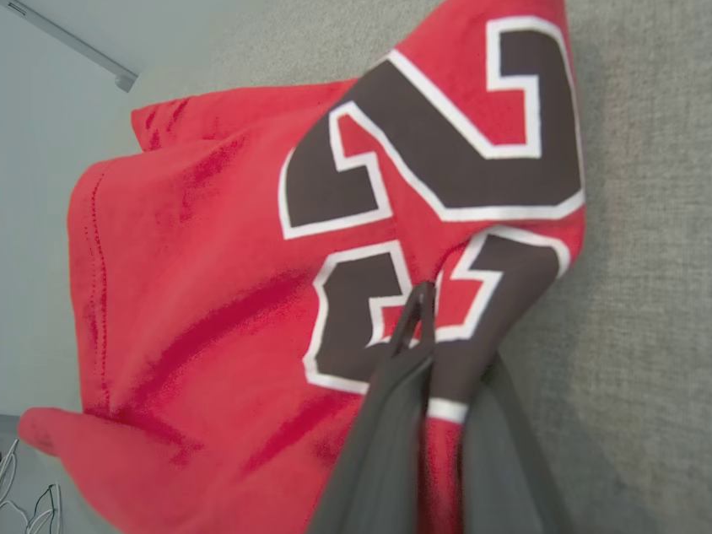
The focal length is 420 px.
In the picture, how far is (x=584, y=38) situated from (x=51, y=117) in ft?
4.162

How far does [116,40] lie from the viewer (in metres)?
0.988

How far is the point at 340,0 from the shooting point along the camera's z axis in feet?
0.732

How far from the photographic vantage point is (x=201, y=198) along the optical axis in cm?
16.7

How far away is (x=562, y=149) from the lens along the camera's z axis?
0.076 m

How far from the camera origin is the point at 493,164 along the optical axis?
80 millimetres

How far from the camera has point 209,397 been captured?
5.91 inches

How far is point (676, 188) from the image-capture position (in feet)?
0.272

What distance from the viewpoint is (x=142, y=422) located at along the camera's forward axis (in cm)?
17.1

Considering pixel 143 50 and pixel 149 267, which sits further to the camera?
pixel 143 50

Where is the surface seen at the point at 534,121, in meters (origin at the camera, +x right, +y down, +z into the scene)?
(0.036, -0.029, 0.077)

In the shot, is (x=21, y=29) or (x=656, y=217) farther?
(x=21, y=29)

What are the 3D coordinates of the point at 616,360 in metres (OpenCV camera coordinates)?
(0.057, 0.021, 0.084)

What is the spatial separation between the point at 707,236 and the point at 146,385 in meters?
0.185

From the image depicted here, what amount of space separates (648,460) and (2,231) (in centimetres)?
126.0

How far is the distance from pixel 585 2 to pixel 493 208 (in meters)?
0.089

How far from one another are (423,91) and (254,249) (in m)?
0.071

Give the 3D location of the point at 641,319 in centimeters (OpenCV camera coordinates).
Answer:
(6.2, 1.2, 8.2)

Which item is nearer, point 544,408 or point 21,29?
point 544,408

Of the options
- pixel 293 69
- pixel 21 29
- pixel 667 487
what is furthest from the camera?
pixel 21 29

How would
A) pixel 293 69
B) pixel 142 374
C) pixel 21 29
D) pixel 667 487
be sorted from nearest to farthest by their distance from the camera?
pixel 667 487 → pixel 142 374 → pixel 293 69 → pixel 21 29

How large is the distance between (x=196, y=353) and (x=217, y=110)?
10.5 centimetres

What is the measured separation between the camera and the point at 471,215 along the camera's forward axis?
0.083 m
